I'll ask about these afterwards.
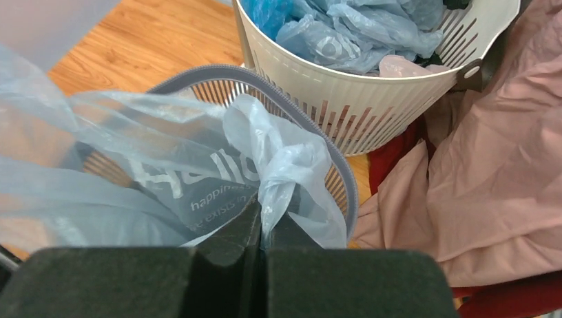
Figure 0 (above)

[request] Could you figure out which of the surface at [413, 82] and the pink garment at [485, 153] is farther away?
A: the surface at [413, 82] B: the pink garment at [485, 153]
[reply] B
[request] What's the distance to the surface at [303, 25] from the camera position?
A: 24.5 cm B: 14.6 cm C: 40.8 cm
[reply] C
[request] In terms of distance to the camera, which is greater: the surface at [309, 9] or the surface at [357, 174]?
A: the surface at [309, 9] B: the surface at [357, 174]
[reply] B
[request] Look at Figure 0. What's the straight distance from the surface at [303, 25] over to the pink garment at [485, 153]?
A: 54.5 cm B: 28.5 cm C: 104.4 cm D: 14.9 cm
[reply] B
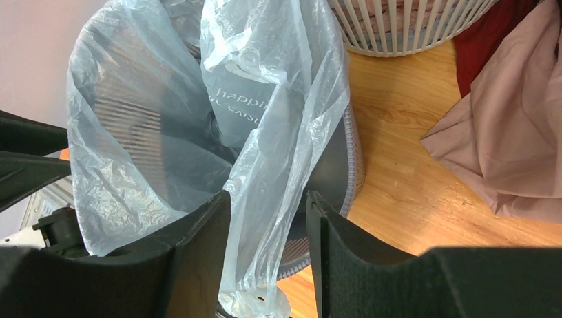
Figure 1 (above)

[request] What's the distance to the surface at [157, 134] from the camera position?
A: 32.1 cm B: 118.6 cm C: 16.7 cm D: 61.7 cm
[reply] A
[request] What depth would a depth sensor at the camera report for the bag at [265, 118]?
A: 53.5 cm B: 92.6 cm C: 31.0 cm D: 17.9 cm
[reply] D
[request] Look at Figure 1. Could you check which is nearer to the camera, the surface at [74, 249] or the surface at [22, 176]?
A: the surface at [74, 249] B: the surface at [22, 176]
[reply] B
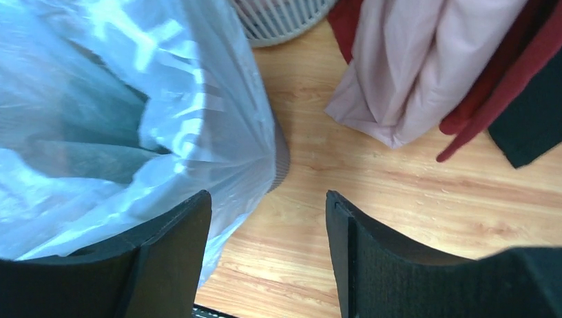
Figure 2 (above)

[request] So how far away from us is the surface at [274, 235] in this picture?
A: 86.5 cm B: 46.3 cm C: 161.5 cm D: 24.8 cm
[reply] B
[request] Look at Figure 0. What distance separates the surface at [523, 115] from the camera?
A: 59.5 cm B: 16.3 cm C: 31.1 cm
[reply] C
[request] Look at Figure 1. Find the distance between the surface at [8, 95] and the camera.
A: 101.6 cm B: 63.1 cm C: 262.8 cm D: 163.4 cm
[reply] B
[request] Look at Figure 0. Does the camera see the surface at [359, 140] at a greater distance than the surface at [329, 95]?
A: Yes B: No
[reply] A
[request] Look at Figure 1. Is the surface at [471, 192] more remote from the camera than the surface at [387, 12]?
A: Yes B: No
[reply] A
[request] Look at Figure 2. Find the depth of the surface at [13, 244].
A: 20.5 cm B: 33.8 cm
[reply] A
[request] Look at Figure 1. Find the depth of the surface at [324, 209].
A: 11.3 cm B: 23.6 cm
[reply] A
